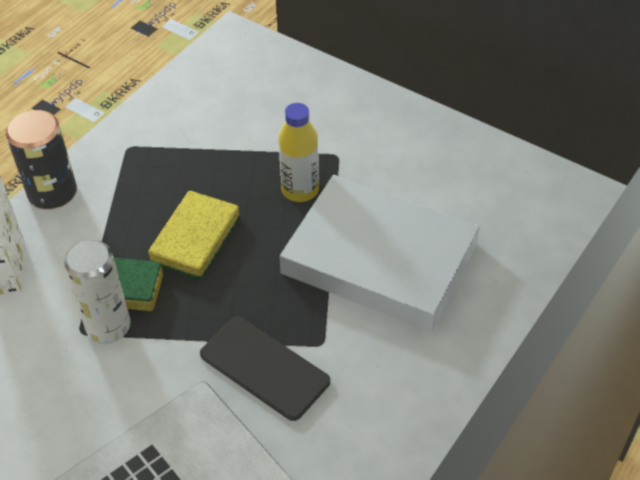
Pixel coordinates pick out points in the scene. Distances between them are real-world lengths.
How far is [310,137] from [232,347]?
0.278 meters

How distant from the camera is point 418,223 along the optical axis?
4.222 ft

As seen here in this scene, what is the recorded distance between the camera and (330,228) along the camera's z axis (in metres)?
1.284

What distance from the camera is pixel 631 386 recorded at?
1.240 m

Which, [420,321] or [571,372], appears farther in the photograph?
[420,321]

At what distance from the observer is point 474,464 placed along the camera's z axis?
531 mm

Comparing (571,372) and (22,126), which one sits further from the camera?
(22,126)

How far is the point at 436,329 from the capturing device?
4.034 feet

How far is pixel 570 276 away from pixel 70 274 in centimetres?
66.5

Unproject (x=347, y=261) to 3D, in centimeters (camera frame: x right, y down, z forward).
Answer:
(3.3, 2.6, 125.0)

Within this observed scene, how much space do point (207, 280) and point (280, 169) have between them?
0.177 meters

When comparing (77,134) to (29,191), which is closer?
(29,191)

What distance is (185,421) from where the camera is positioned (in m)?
1.142

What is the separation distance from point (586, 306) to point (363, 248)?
0.678 metres

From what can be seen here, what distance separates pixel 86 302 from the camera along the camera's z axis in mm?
1157

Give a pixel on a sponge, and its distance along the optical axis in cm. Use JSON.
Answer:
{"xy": [194, 234], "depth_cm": 129.5}

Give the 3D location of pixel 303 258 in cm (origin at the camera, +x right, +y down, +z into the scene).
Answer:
(-2.0, 2.2, 125.4)

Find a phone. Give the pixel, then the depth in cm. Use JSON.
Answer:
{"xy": [265, 368], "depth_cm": 118.8}

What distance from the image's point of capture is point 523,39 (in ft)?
4.874
